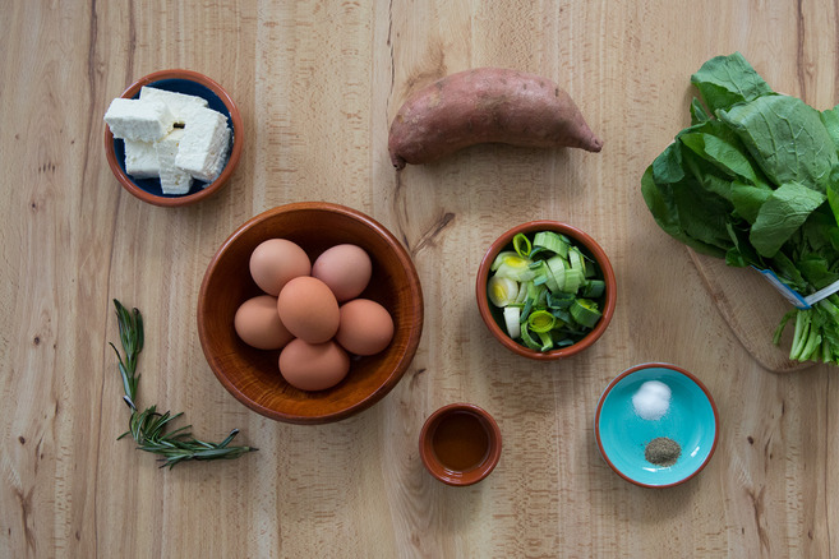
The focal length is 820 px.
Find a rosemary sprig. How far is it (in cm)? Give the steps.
Location: (152, 419)
Opposite edges: (114, 300), (190, 460)
Size in pixels = √((190 - 114)² + (460 - 300)²) = 177 px
Actual size ≈ 14.3 cm
Depth = focal length · actual size / size in pixels = 820 · 14.3 / 177 = 66.2 cm
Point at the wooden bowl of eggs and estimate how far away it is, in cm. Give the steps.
Location: (309, 312)
Opposite edges: (204, 355), (414, 268)
Size in pixels = √((414 - 204)² + (355 - 268)²) = 227 px
Actual size ≈ 16.6 cm
Depth = focal length · actual size / size in pixels = 820 · 16.6 / 227 = 60.0 cm
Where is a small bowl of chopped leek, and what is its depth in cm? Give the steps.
Location: (545, 290)
Opposite edges: (491, 246), (602, 333)
Size in pixels = √((602 - 491)² + (333 - 246)²) = 141 px
Actual size ≈ 10.9 cm
Depth = focal length · actual size / size in pixels = 820 · 10.9 / 141 = 63.4 cm
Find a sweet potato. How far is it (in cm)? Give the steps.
Location: (487, 116)
Opposite edges: (392, 124), (579, 111)
Size in pixels = √((579 - 392)² + (124 - 111)²) = 187 px
Actual size ≈ 14.7 cm
Depth = focal length · actual size / size in pixels = 820 · 14.7 / 187 = 64.5 cm
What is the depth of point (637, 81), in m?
0.680
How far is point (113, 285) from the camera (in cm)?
67.2
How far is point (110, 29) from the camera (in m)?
0.678
